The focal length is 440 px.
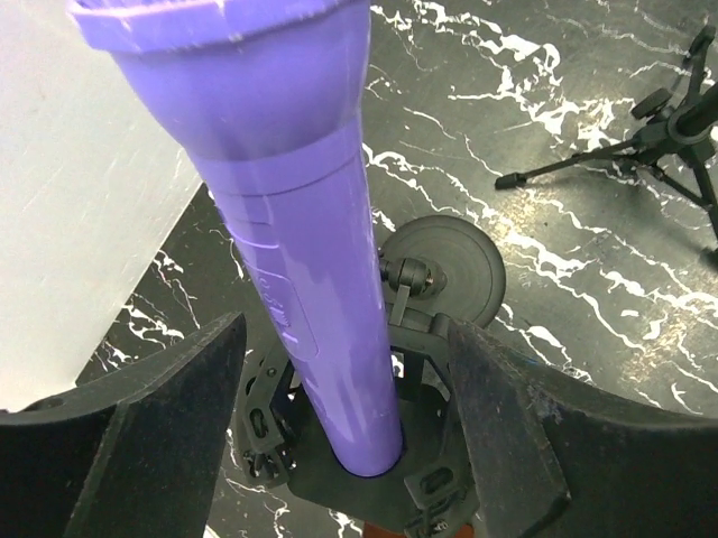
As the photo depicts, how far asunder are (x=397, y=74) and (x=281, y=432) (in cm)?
33.2

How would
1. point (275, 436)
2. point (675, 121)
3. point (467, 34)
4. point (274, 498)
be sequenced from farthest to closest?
point (274, 498) → point (467, 34) → point (675, 121) → point (275, 436)

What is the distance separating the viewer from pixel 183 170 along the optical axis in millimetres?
416

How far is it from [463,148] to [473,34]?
0.325 feet

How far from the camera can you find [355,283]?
11.8 centimetres

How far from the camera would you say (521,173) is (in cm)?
36.0

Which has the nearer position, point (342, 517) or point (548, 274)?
point (548, 274)

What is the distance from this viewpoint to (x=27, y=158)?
0.29m

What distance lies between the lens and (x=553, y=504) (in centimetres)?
7.4

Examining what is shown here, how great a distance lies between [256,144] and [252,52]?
0.057 ft

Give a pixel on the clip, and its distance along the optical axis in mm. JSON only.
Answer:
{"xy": [421, 476], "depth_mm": 156}

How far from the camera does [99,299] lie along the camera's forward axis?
43.5 cm

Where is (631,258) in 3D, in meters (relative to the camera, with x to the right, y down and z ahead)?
(0.217, -0.011, 0.337)

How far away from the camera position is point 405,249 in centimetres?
37.7

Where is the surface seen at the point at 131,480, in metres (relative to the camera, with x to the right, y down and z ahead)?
(-0.038, 0.036, 0.074)

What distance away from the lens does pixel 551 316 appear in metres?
0.35

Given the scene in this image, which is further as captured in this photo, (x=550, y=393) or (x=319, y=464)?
(x=319, y=464)

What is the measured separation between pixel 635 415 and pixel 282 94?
3.07 inches
